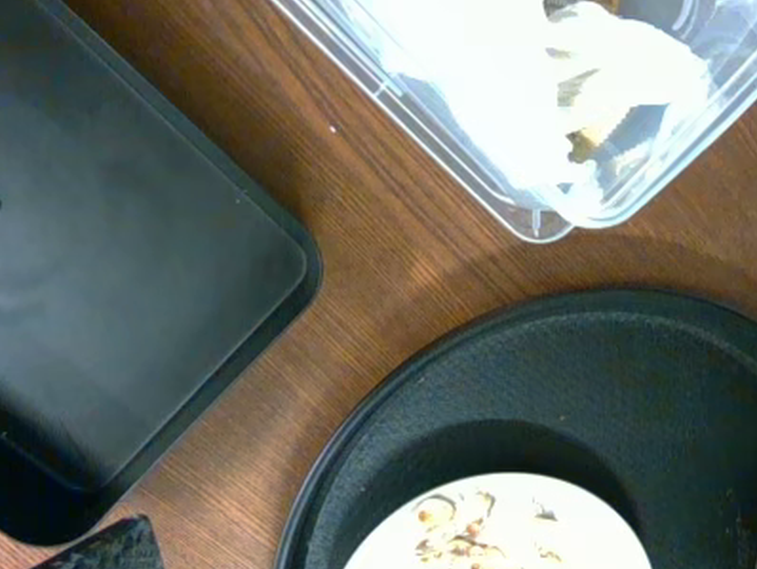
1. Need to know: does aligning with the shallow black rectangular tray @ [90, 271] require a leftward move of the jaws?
yes
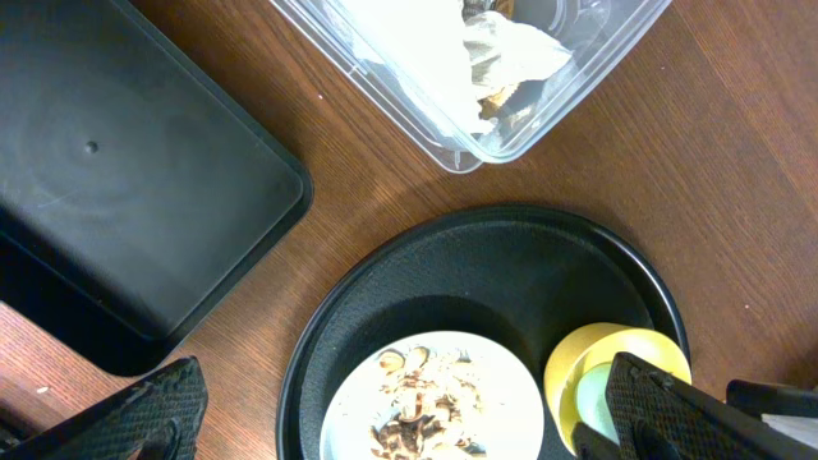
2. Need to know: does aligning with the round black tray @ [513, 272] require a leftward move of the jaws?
no
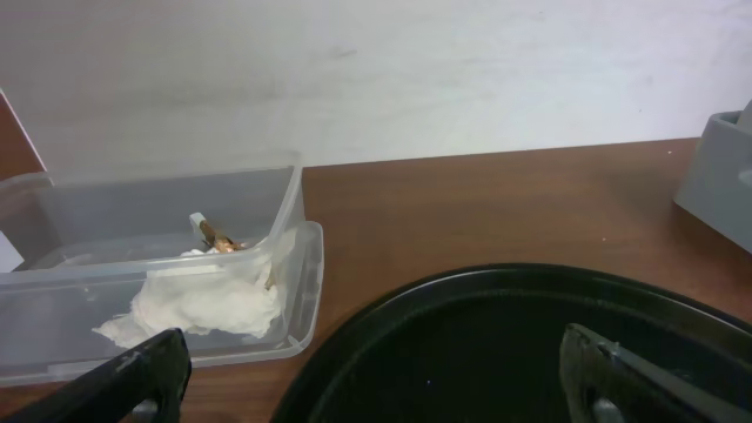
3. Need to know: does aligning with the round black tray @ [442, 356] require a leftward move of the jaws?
no
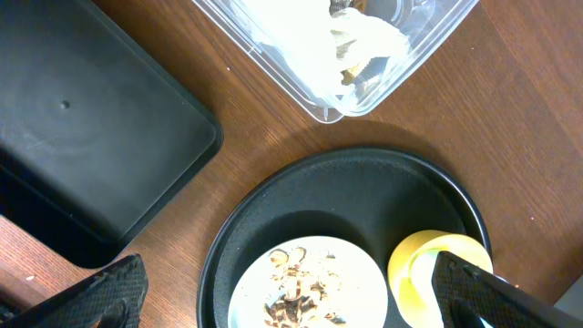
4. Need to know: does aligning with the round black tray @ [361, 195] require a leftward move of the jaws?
no
